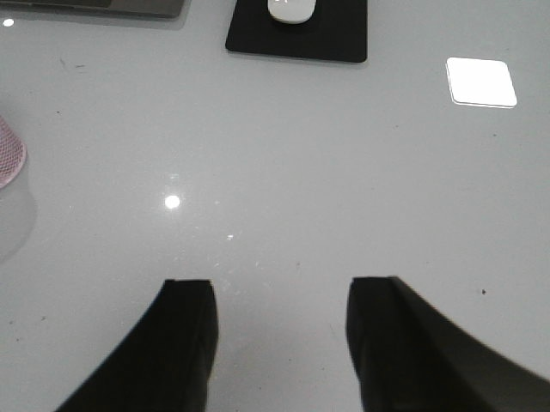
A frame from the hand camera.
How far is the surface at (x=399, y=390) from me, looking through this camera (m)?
approximately 0.08 meters
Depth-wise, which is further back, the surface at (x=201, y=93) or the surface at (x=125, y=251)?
the surface at (x=201, y=93)
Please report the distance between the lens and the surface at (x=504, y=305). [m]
approximately 0.34 meters
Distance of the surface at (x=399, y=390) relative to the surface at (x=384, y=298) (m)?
approximately 0.03 meters
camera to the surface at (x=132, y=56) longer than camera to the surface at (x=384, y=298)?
yes
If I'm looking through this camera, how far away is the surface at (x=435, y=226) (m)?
approximately 0.37 meters
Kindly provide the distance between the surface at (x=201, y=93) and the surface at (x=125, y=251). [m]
approximately 0.19 meters
